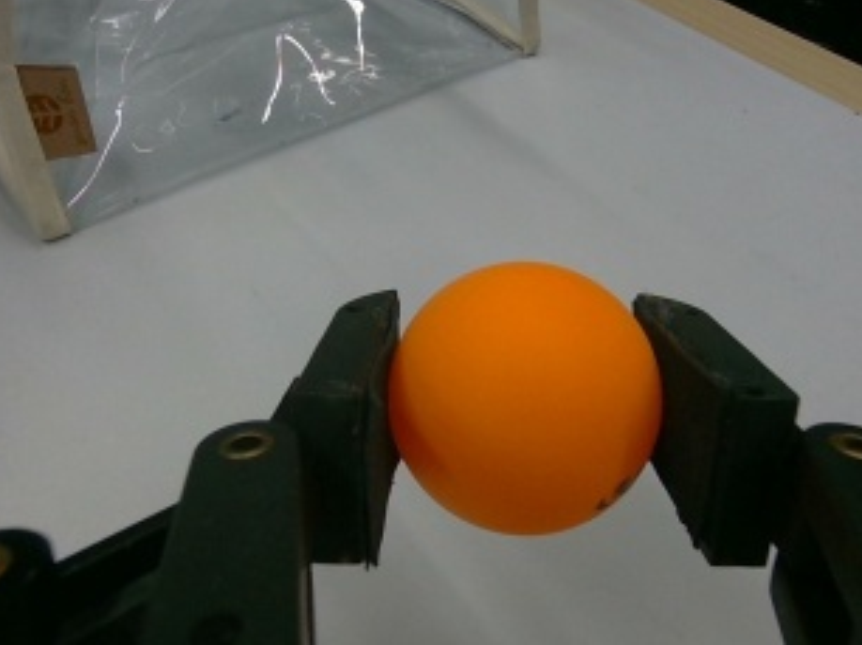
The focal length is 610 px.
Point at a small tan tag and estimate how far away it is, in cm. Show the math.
Position in the image: (52, 85)
Opposite edges: (45, 67), (71, 156)
Apparent span = sqrt((71 - 45)^2 + (156 - 67)^2) = 93 px
True span ≈ 3.0 cm
Depth = focal length * true span / apparent span = 610 * 3.0 / 93 = 19.7 cm
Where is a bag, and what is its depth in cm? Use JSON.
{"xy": [125, 77], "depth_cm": 29.5}
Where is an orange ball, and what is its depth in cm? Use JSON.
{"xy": [522, 376], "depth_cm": 7.1}
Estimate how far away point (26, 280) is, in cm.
21.1
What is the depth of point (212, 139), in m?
0.267
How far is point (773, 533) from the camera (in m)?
0.072
